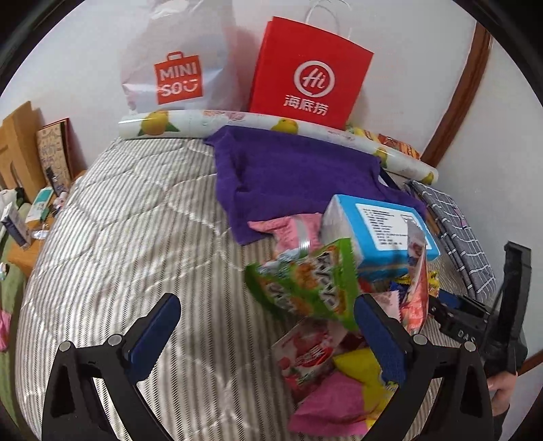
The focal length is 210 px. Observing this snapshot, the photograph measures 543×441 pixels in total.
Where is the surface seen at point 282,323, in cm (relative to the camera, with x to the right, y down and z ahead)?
(1.3, 8.0, 17.7)

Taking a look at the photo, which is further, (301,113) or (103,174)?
(301,113)

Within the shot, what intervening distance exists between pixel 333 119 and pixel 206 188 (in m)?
0.335

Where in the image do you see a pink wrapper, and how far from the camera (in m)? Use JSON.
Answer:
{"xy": [329, 403], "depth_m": 0.112}

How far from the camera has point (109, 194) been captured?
227mm

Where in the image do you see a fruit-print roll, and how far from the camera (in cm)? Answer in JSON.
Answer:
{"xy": [237, 118], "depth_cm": 33.6}

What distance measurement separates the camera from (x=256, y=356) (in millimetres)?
153

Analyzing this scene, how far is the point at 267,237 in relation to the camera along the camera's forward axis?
9.40 inches

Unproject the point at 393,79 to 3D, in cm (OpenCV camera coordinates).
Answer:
(37.3, -46.1, 40.1)

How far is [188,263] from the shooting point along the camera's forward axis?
0.196 m

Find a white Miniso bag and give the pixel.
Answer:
(176,61)

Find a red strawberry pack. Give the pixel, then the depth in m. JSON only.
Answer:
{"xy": [305, 356], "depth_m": 0.145}

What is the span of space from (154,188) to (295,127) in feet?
0.907

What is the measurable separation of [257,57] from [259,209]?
16.40 inches

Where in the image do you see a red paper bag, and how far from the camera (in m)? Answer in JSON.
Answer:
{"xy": [309, 71], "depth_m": 0.315}

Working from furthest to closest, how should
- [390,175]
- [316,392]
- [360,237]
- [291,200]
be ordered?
[390,175] > [291,200] > [360,237] > [316,392]

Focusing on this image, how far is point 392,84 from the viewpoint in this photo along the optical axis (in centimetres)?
41.4

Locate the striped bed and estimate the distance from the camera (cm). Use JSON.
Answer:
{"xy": [135, 237], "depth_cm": 19.8}

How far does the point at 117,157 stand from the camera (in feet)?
0.918

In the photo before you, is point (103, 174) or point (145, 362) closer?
point (145, 362)

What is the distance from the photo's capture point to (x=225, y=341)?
0.511ft

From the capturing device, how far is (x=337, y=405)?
0.108 metres

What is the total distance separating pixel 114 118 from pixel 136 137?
0.789 ft
